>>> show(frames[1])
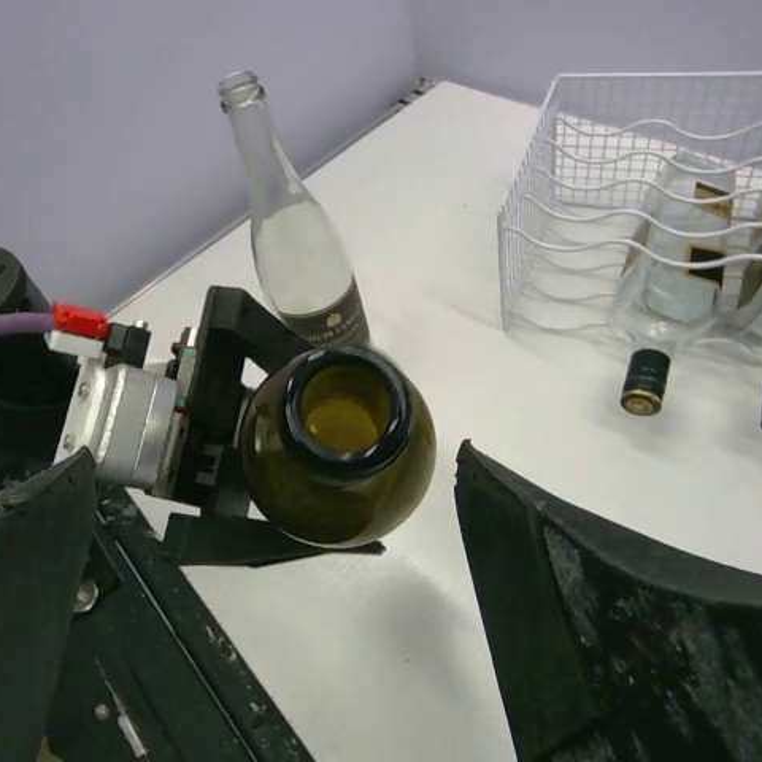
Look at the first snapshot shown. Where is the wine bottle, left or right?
right
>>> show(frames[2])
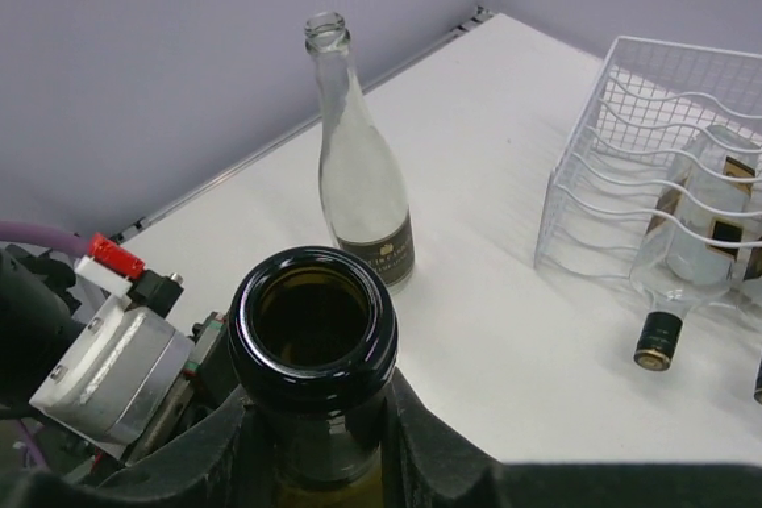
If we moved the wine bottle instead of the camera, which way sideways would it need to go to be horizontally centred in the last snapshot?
left
